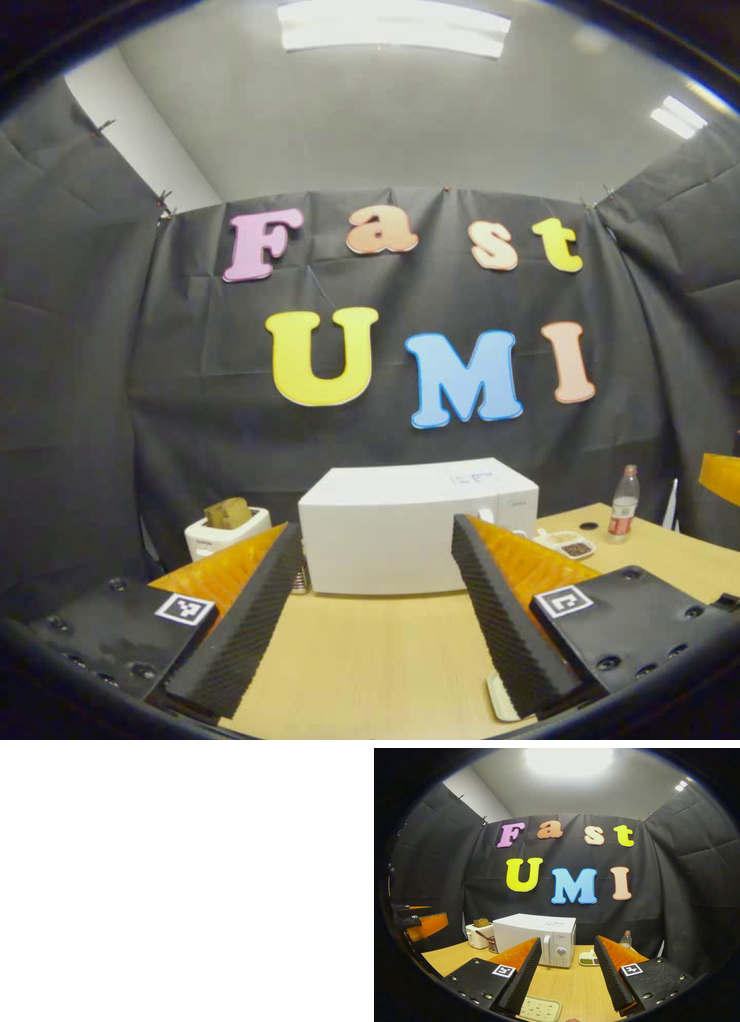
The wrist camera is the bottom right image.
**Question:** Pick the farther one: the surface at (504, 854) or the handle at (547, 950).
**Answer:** That would be the surface at (504, 854).

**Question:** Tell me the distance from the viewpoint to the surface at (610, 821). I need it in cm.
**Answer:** I'd estimate 98.2 centimeters.

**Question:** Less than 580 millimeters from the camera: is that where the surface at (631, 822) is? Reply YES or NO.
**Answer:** NO

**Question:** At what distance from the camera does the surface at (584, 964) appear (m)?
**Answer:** The depth is 0.459 meters.

